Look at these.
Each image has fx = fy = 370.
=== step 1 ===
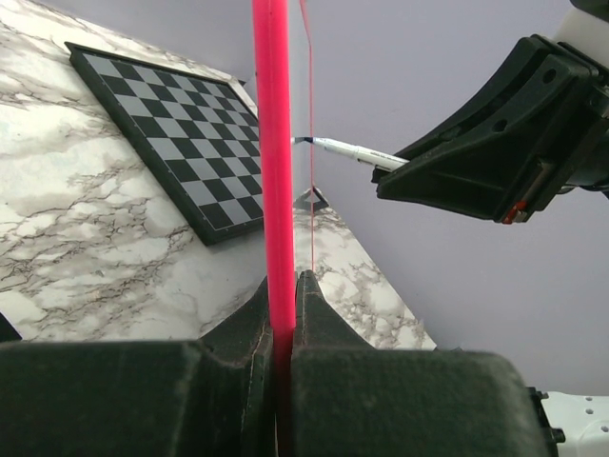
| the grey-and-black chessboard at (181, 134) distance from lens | 19.4 inches |
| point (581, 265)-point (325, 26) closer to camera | Point (581, 265) |
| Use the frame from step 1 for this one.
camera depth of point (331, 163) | 31.0 inches |
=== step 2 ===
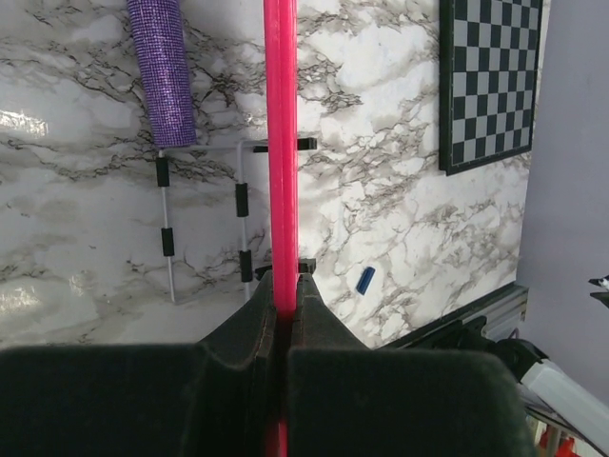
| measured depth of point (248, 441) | 2.6 inches |
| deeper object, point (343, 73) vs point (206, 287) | Point (343, 73) |
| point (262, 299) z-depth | 4.3 inches |
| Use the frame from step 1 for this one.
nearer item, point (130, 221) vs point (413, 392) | Point (413, 392) |
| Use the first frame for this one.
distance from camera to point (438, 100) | 26.4 inches |
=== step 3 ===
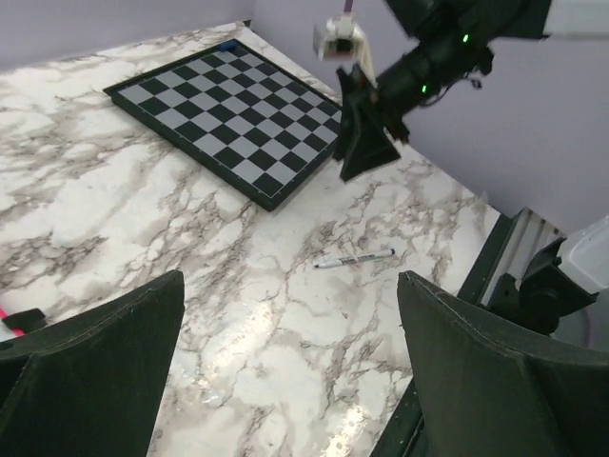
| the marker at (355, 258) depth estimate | 21.0 inches |
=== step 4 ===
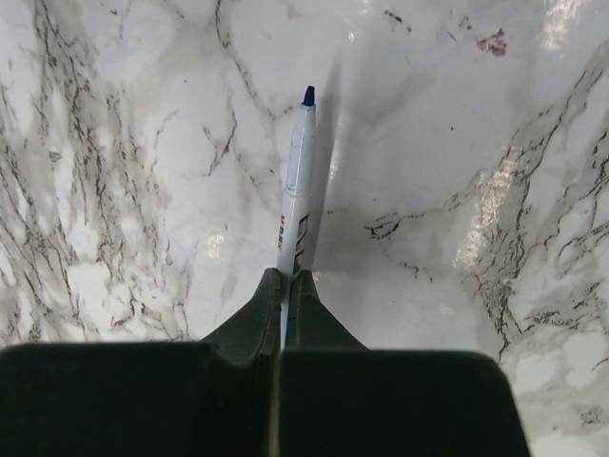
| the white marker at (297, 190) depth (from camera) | 4.9 inches |
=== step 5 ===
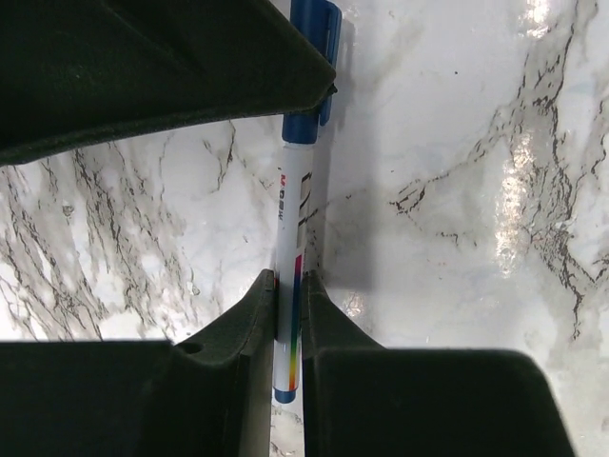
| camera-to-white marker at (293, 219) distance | 4.8 inches |
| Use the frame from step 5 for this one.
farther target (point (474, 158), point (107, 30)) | Point (474, 158) |
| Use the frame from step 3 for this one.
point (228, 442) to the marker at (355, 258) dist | 11.1 inches |
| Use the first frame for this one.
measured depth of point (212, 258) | 16.3 inches |
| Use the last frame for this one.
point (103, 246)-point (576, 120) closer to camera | Point (576, 120) |
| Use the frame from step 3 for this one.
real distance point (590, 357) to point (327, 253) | 18.0 inches |
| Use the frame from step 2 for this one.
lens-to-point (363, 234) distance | 21.0 inches |
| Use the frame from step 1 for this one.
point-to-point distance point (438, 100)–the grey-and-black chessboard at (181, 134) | 17.9 inches |
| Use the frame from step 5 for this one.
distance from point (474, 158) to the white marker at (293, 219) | 2.5 inches |
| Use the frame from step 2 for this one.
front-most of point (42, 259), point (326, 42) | Point (42, 259) |
